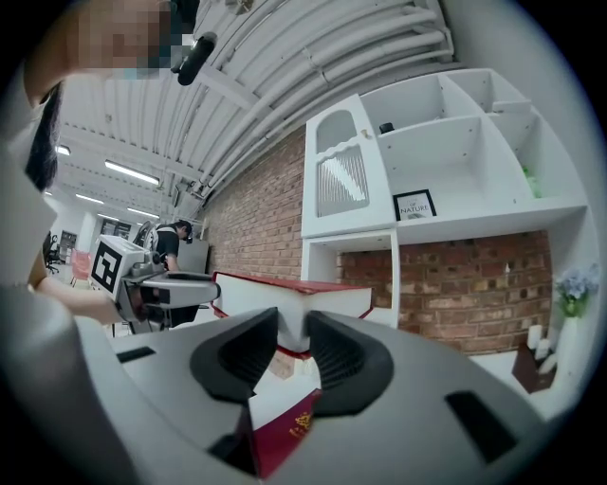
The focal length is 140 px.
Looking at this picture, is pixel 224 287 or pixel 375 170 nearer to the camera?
pixel 224 287

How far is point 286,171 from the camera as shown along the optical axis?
1.19m

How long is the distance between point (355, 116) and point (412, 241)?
1.743 ft

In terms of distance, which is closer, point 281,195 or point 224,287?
point 224,287

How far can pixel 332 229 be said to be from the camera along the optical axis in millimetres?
424

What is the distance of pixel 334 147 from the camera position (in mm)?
479

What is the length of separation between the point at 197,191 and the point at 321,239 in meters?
3.11

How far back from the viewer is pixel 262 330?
86 mm

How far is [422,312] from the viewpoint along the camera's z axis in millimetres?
430

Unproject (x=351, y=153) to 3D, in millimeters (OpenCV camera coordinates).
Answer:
(185, -301, 434)

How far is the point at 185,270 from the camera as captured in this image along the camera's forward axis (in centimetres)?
171.3

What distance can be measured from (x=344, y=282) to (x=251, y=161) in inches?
75.70

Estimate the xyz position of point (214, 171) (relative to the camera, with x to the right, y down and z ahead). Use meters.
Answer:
(-1.428, -1.192, 2.131)

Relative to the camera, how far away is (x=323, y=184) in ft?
1.61

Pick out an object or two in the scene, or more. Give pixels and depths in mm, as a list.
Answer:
- large book (295,304): 104 mm

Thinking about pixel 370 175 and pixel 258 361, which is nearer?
pixel 258 361

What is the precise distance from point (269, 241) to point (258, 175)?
2.909 ft

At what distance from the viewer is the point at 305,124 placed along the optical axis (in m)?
1.20
